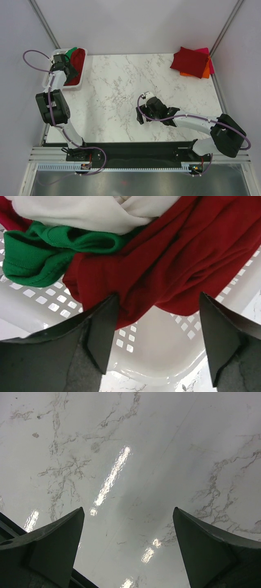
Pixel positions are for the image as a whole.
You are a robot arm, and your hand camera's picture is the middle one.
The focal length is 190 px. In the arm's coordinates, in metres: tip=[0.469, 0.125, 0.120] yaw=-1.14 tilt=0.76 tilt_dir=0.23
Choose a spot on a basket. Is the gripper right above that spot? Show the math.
Basket: at (162, 345)
Going straight down, the gripper lands at: (157, 298)
Gap right in the image ≈ 0.008 m
Gap up in the image ≈ -0.053 m
Image right, in the arm's axes = (cos(yaw), sin(yaw)) = (cos(-1.14), sin(-1.14)) = (0.418, -0.909)
Image up, in the arm's axes = (-sin(yaw), cos(yaw)) = (0.909, 0.418)
Move = gap right × image right + gap up × image up = 0.008 × (0.418, -0.909) + (-0.053) × (0.909, 0.418) = (-0.045, -0.029) m
Goal = tip + move = (0.469, 0.125) + (-0.045, -0.029) = (0.424, 0.096) m
Length of the move = √((-0.045)² + (-0.029)²) = 0.054 m
Lined up (within 0.02 m)? 0.054 ≥ 0.02, so no
